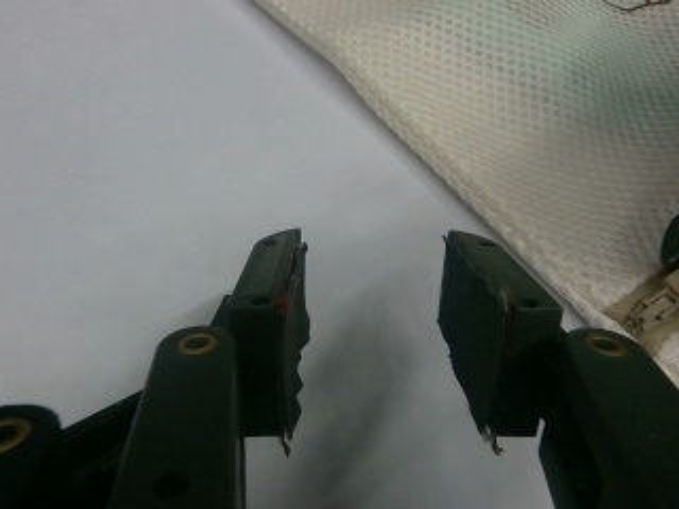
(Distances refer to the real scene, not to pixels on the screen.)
how far between the point at (472, 272) and the point at (482, 194)
Tell me briefly. -> 74 millimeters or so.
From this vantage point, how far off is the point at (336, 119)? Tell me briefly. -> 172 millimeters, roughly.
From the camera, how far is the point at (518, 454)? Tell me briefly. -> It's roughly 115 millimeters from the lens.
From the camera's point of view, is the point at (419, 361) or the point at (433, 90) farther away? Tell me briefly. -> I think the point at (433, 90).
Please estimate how far the point at (433, 90) lies from the point at (336, 119). Tell me briefly. -> ~39 millimeters
How much is the distance from the point at (419, 361) to the point at (425, 141)? Tell me briefly. -> Roughly 78 millimeters.
Which one is closer up, the point at (472, 272) or the point at (482, 194)? Tell me briefly. -> The nearer one is the point at (472, 272).
